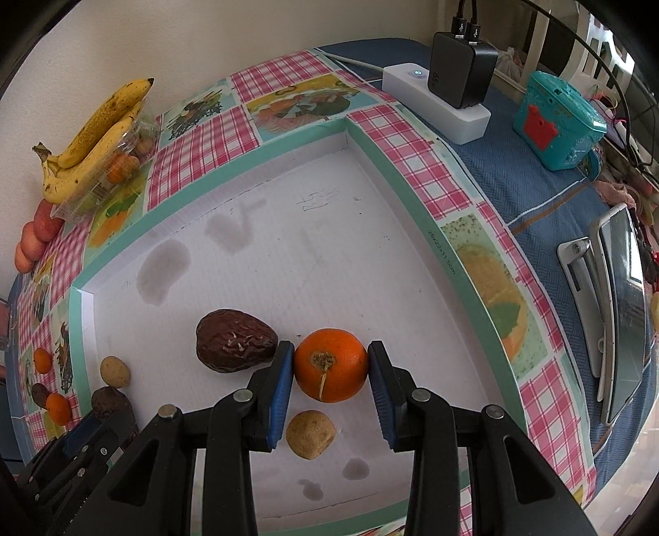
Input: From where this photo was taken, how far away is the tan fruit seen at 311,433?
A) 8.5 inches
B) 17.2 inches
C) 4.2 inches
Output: C
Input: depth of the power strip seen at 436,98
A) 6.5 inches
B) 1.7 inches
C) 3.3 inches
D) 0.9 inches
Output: A
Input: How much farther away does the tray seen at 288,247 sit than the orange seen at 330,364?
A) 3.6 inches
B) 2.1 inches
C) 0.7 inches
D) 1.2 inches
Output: B
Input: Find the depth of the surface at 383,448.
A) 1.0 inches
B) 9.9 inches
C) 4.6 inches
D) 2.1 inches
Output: C
